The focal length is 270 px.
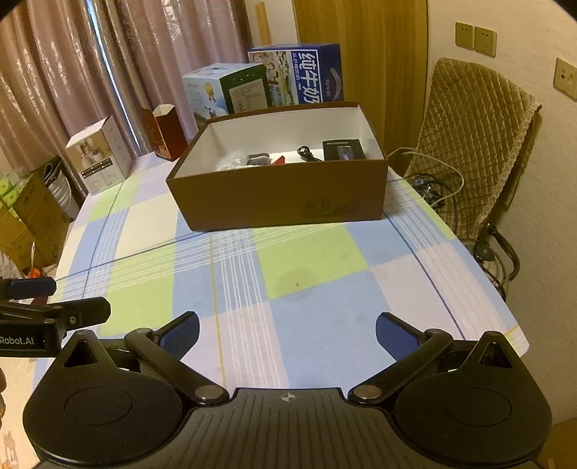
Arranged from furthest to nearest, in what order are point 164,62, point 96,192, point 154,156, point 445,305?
1. point 164,62
2. point 154,156
3. point 96,192
4. point 445,305

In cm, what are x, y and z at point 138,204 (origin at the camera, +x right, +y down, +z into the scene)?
(-36.1, -11.0, 57.2)

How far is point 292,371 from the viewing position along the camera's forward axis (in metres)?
0.288

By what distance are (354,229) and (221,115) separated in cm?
44.0

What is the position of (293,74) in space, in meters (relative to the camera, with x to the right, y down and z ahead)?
(0.015, -0.462, 0.606)

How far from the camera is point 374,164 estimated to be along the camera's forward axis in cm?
34.5

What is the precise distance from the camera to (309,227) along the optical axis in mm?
440

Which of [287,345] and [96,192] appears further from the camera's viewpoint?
[96,192]

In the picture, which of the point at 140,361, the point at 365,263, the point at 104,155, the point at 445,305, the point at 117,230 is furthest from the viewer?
the point at 104,155

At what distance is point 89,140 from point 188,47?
0.960 meters

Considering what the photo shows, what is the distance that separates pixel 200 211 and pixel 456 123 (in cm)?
81.5

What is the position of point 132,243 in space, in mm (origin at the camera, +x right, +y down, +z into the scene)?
(-314, -12, 482)

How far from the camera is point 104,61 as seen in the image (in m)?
0.933

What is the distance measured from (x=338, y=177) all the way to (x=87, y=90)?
1.596 meters

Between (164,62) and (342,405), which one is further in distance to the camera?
(164,62)

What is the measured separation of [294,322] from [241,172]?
21.8cm

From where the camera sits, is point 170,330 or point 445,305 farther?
point 445,305

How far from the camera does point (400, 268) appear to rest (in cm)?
35.9

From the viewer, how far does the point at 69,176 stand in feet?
4.143

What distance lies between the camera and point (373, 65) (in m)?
0.716

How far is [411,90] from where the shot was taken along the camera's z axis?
0.815m

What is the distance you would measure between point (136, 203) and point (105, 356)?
0.617m

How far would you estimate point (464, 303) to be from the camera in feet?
0.989
